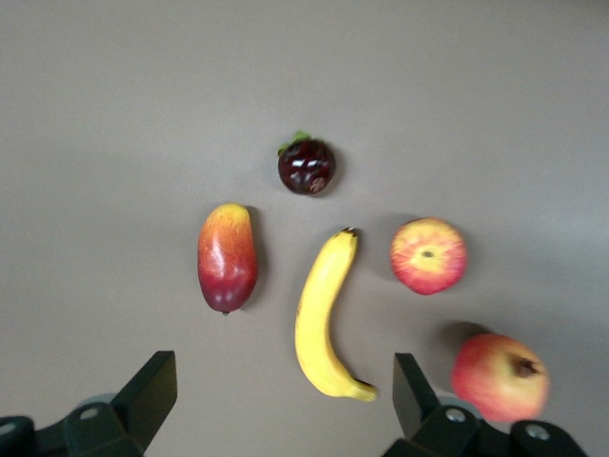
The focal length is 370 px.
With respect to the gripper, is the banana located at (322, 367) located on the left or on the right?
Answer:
Right
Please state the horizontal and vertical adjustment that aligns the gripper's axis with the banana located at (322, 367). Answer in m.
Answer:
0.025 m to the right / 0.102 m down
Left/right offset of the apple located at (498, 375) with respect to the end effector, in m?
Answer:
0.176 m to the right
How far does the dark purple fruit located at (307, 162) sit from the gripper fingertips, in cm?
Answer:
24.3 cm
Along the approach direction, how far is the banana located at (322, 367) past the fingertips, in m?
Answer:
0.222 m
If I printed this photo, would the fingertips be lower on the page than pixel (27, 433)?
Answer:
No
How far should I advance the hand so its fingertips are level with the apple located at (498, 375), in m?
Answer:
0.149 m
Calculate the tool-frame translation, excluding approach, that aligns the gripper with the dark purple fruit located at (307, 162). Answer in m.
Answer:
0.010 m to the right / 0.114 m up
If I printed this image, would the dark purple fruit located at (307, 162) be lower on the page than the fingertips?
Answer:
No
